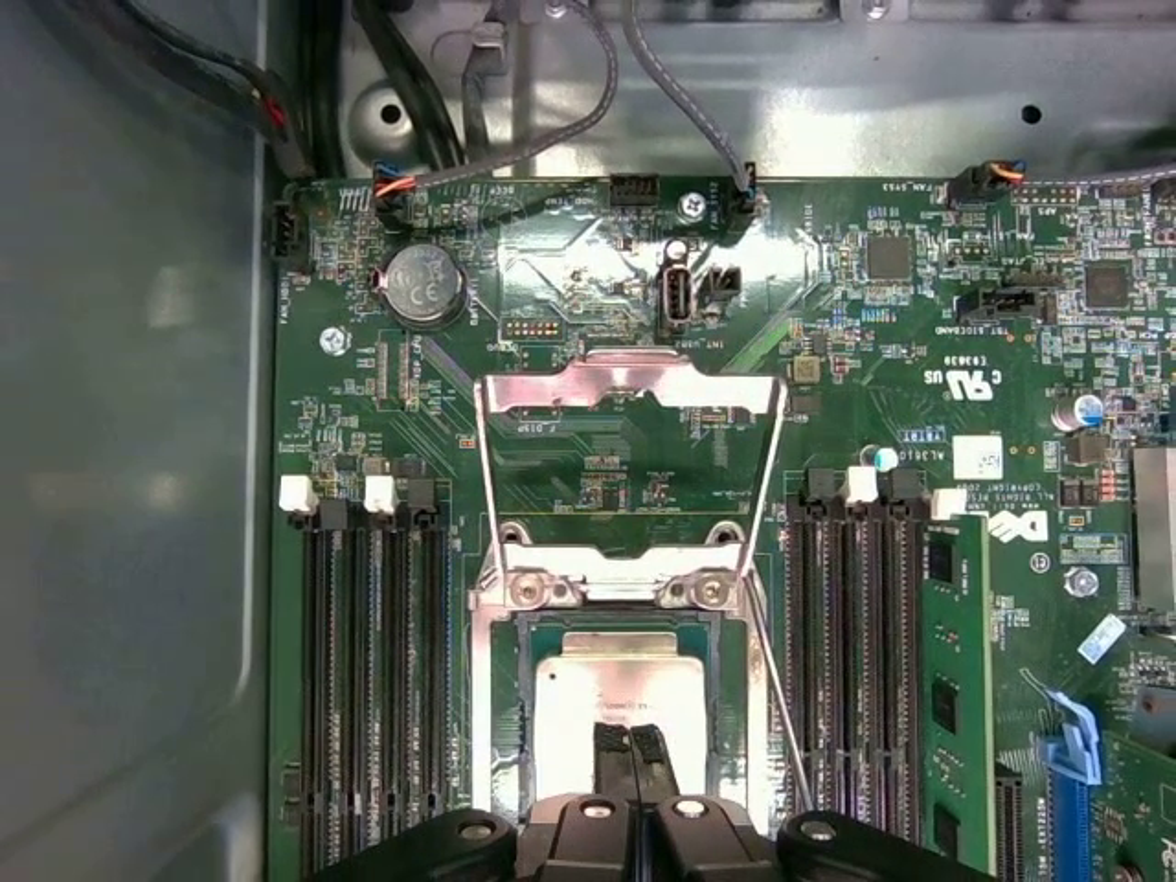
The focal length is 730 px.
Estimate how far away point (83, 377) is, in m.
0.124
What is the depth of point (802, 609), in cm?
18.6
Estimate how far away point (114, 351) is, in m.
0.132
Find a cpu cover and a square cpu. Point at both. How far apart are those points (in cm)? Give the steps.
Cpu cover: at (627, 383), depth ~ 14.0 cm
Square cpu: at (618, 686), depth ~ 17.9 cm
Difference across the image ~ 7.1 cm
Depth difference = 17.9 - 14.0 = 3.9 cm
Distance = sqrt(difference across the image**2 + depth difference**2) = sqrt(7.1**2 + 3.9**2) = 8.1 cm
